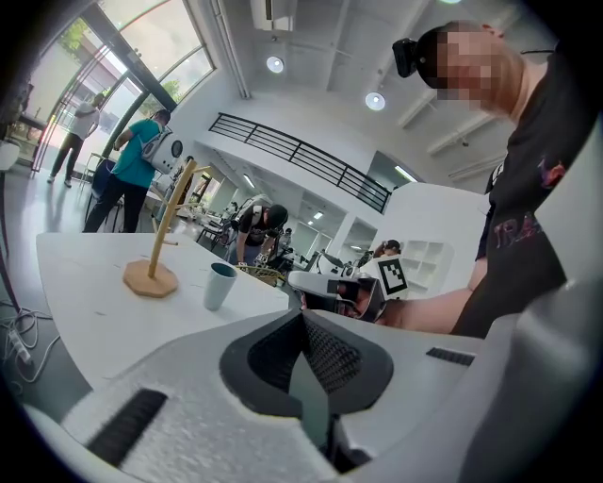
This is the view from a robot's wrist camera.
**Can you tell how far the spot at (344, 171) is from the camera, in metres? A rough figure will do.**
3.5 m

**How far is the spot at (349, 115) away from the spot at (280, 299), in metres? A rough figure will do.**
5.0 m

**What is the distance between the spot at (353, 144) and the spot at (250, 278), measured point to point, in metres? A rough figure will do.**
4.3 m

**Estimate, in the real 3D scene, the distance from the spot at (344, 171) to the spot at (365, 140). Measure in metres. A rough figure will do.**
1.3 m

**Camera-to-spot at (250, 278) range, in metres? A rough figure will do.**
0.7 m

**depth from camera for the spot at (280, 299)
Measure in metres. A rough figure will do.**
0.6 m

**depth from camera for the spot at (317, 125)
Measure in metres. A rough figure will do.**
3.4 m

